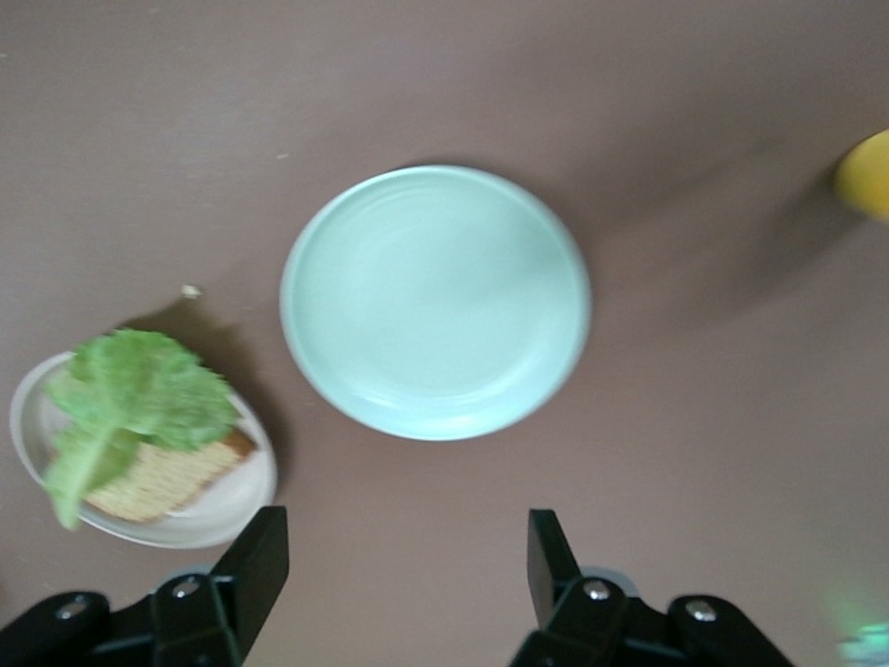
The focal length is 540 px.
Comparing the bread slice at column 164, row 480 and the mint-green plate at column 436, row 302, the object at the smaller distance from the gripper's fingertips is the mint-green plate.
Carrying the lettuce leaf at column 131, row 388 to the mint-green plate at column 436, row 302 means a horizontal move to the right in the frame.
